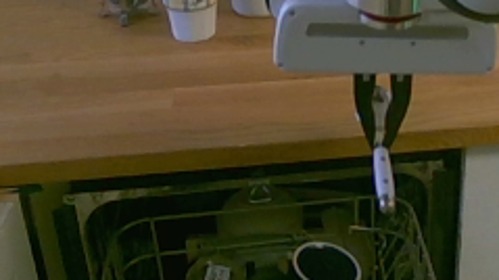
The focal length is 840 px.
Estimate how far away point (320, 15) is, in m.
0.734
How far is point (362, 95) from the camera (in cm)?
79.3
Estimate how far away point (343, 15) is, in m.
0.734
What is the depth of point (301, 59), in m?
0.760
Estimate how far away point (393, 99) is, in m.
0.796
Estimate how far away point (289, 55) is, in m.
0.757
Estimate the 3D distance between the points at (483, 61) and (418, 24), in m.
0.072
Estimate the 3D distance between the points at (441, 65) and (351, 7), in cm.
10.3
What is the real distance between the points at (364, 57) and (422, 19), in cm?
6.5
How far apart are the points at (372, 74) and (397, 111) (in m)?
0.051
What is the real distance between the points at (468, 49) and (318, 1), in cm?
14.3
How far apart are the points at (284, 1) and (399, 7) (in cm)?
10.5
